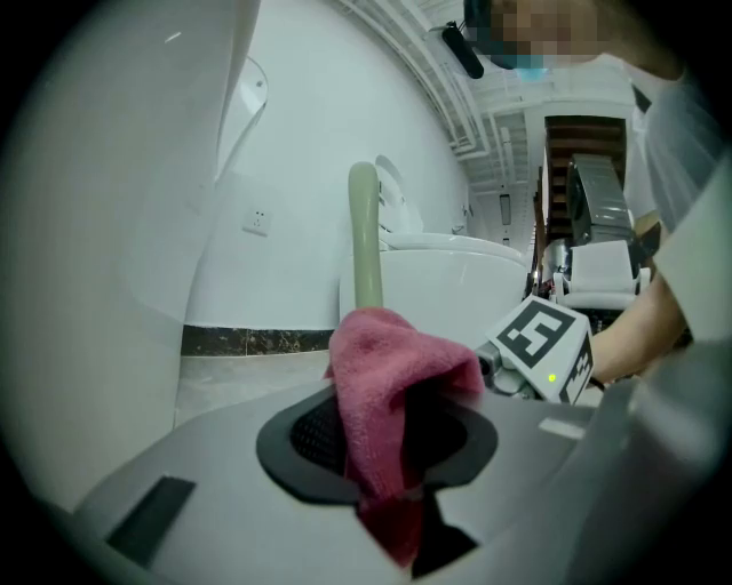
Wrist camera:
Work out which of pixel [452, 246] and pixel [453, 183] is closer to the camera. Answer: pixel [452, 246]
What depth would a depth sensor at the camera report for pixel [486, 217]? Answer: It's 351.4 centimetres away.
Which of these two is further from the camera: pixel [312, 221], pixel [236, 330]? Answer: The farther one is pixel [312, 221].
How far are pixel [312, 221] and pixel [453, 183] from each other? Answer: 215.2 centimetres or so.
Work out how far pixel [207, 336] is from the camera's viewpoint. Answer: The camera is 40.5 centimetres from pixel [207, 336].
In this picture, how far from the camera is pixel [255, 176]? Answer: Close to 45.7 centimetres.
